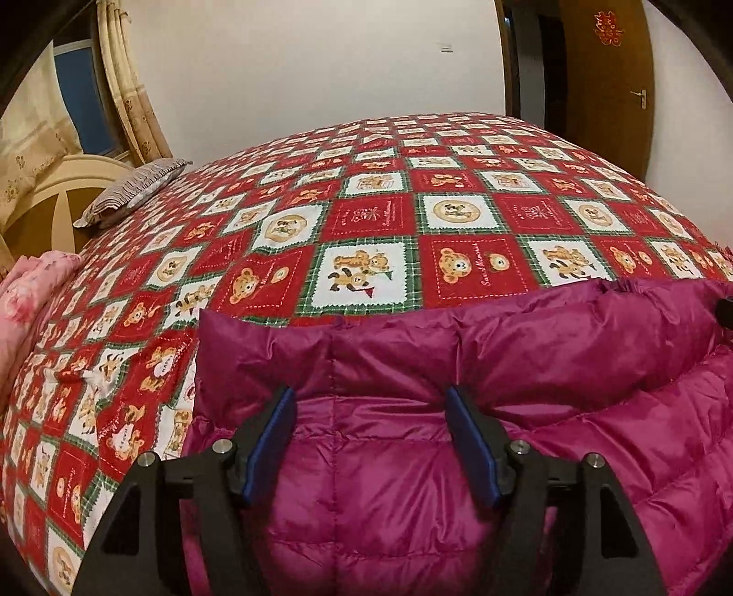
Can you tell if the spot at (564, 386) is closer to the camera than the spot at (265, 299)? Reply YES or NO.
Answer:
YES
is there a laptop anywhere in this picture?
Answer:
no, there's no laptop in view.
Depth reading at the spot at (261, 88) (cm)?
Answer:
111.1 cm
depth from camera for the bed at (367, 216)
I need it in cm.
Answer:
28.9 cm
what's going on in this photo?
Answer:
a gripper's dark fingers are near a puffy magenta quilted item on a bed with a red and white teddy bear patchwork cover, with a door and curtains in the background.
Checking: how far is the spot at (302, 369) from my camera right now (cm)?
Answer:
12.9 cm
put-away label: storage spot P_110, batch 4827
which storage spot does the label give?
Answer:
the label gives storage spot P_110.
